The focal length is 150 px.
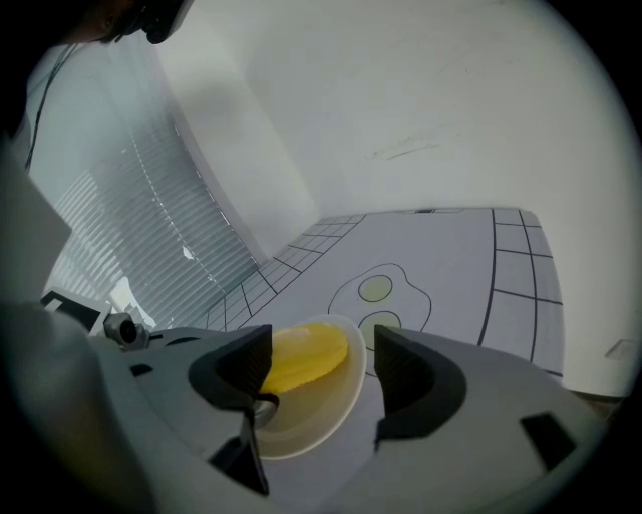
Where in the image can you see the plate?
(332,412)

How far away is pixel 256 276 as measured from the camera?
43.8 cm

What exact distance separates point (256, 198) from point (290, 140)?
0.753 feet

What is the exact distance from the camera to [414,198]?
29.1 cm

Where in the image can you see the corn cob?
(305, 356)

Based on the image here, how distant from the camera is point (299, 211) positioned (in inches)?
21.55

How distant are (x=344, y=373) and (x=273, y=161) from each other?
0.593 meters

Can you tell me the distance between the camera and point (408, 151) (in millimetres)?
237

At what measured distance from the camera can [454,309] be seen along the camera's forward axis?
0.381ft

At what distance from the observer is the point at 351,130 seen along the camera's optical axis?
286mm

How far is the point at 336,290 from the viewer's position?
0.752 ft

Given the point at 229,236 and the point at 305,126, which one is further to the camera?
the point at 229,236

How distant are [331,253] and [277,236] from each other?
0.847 feet

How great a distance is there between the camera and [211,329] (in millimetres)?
299

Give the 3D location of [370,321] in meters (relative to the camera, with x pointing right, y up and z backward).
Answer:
(0.055, -0.075, -0.158)

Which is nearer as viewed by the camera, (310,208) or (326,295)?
(326,295)

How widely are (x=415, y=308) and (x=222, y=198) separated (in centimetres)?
53.0

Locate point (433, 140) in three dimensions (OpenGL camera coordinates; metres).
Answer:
(0.197, 0.203, -0.191)

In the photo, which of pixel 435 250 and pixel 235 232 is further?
pixel 235 232
